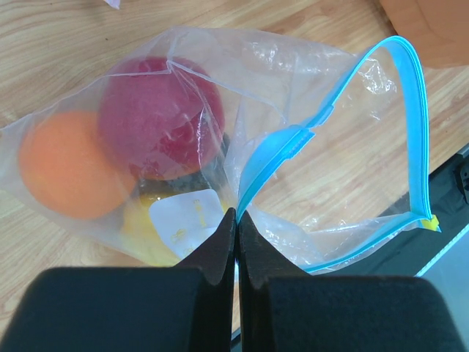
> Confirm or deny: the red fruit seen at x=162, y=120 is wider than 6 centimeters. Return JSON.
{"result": true}
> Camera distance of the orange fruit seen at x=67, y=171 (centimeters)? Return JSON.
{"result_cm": 22.3}
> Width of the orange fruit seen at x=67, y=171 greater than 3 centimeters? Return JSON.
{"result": true}
